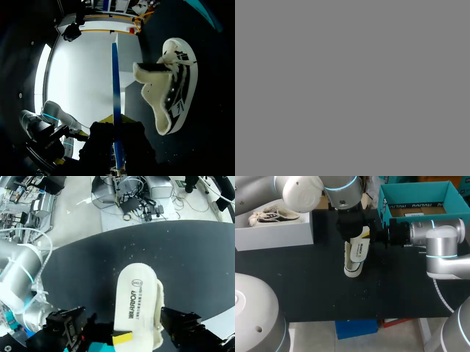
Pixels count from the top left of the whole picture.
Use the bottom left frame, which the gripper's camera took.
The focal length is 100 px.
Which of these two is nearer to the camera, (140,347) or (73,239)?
(140,347)

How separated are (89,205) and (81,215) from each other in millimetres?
169

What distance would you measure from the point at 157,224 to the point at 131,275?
232 millimetres

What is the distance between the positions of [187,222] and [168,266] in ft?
0.581

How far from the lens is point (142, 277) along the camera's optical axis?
156 mm

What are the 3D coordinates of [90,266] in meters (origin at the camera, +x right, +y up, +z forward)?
(-0.104, -0.009, 0.380)

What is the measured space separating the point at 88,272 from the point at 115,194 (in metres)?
0.849

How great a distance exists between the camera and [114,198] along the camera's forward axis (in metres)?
0.862

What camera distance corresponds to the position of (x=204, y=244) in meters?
0.255

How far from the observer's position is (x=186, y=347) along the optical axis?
38mm

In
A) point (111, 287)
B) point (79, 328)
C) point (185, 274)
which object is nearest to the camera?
point (79, 328)

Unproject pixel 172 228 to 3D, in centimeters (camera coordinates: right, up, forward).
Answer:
(17.7, 12.0, 28.8)

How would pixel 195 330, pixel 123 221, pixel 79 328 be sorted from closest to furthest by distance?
pixel 195 330
pixel 79 328
pixel 123 221

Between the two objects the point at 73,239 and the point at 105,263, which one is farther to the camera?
the point at 73,239

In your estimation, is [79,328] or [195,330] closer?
[195,330]

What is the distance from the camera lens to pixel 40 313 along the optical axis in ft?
0.529

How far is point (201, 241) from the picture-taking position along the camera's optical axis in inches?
10.16

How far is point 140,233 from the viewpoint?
0.320 metres

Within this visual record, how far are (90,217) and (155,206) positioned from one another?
77.0 cm

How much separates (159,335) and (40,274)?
1.246 feet

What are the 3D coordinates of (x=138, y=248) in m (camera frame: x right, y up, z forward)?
(0.066, 0.050, 0.325)

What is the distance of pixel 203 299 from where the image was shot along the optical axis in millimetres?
260

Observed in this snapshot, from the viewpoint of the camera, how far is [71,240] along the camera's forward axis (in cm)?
126.9
